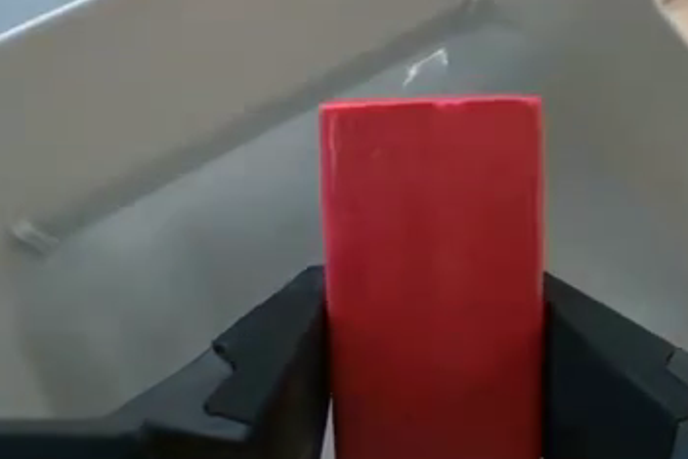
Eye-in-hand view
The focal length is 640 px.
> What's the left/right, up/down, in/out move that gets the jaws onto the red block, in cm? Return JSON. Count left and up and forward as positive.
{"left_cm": 0.2, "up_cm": 1.4, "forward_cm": -2.0}
